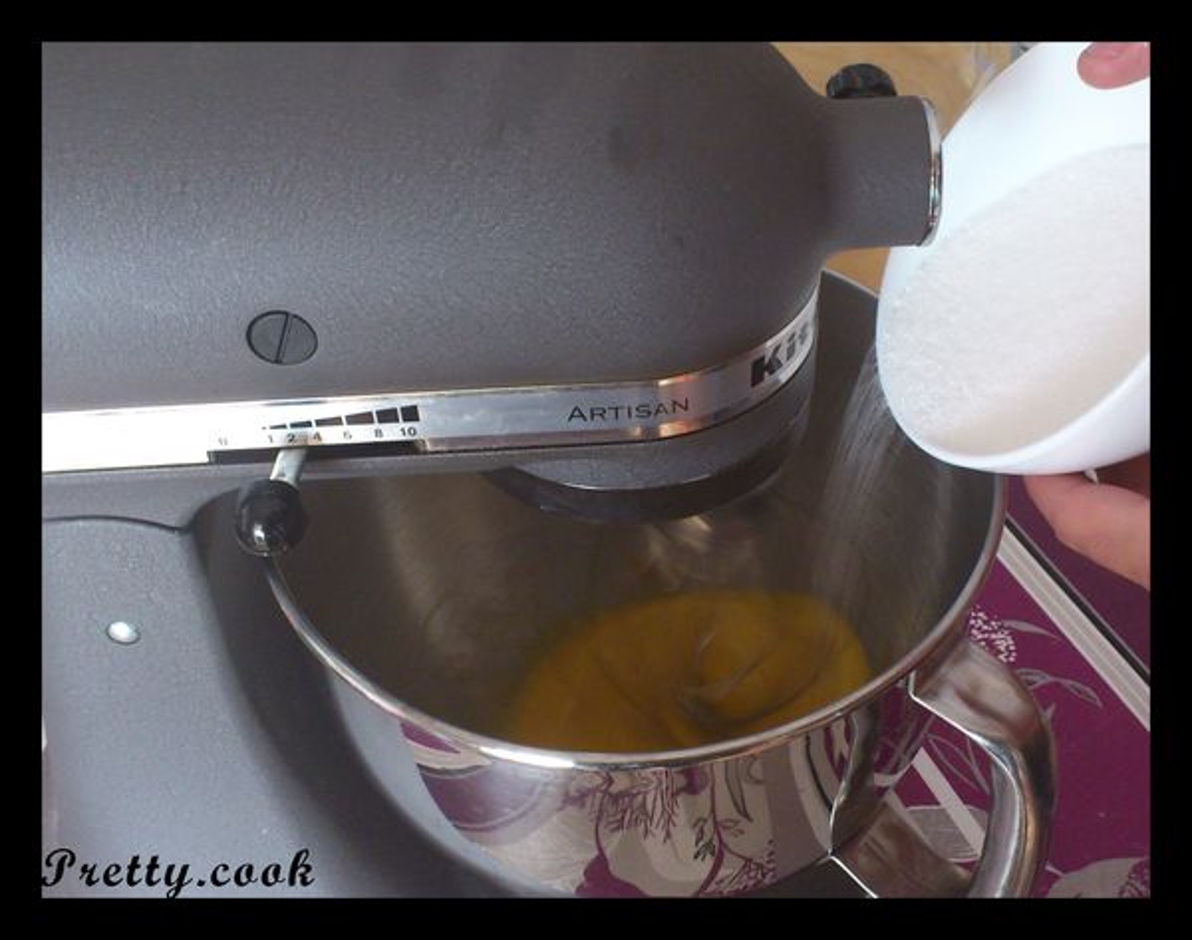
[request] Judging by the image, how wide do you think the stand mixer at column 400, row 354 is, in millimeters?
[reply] 242 mm.
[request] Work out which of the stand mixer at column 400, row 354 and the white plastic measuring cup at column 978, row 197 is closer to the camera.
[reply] The stand mixer.
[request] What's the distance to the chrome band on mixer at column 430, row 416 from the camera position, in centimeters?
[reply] 51.5 cm.
